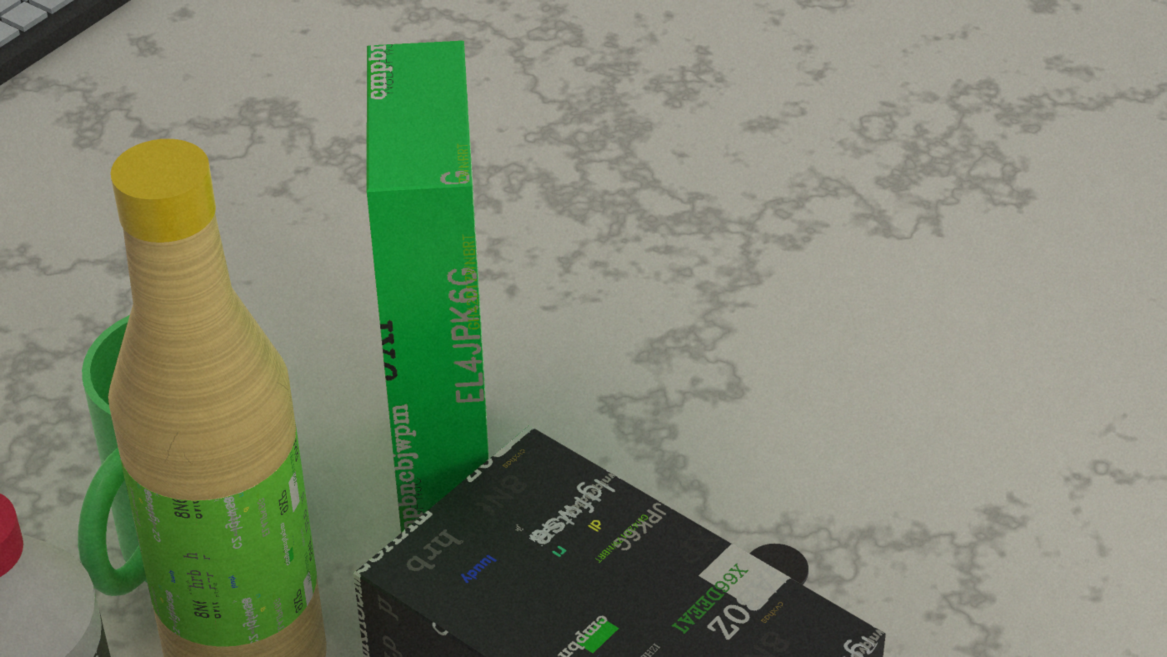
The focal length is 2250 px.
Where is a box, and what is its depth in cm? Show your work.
Pixel: (426, 267)
Edge pixels: (411, 43), (438, 500)
Apparent size = √((438 - 411)² + (500 - 43)²) = 458 px
Real size ≈ 17.3 cm
Depth = focal length · real size / apparent size = 2250 · 17.3 / 458 = 85.0 cm
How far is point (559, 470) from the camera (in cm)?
83.0
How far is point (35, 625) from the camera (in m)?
0.714
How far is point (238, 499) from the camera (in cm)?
74.8
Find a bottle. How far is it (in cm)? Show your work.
Pixel: (207, 429)
Edge pixels: (111, 416), (290, 390)
Apparent size = √((290 - 111)² + (416 - 390)²) = 181 px
Real size ≈ 5.9 cm
Depth = focal length · real size / apparent size = 2250 · 5.9 / 181 = 73.3 cm
